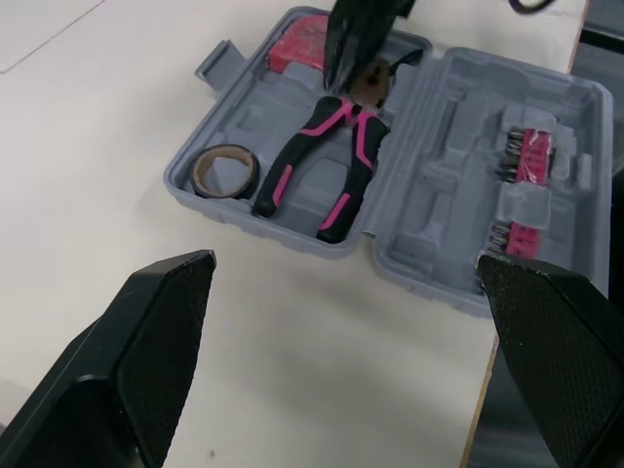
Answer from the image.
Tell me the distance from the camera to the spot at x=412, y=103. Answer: 25.6 centimeters from the camera.
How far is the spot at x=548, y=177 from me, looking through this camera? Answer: Around 23.1 centimeters.
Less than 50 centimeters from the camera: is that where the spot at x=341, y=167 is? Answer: yes
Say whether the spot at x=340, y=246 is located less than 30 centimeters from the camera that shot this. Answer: yes
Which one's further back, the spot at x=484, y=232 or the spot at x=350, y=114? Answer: The spot at x=350, y=114 sits farther back.
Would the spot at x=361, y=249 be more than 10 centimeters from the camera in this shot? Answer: yes
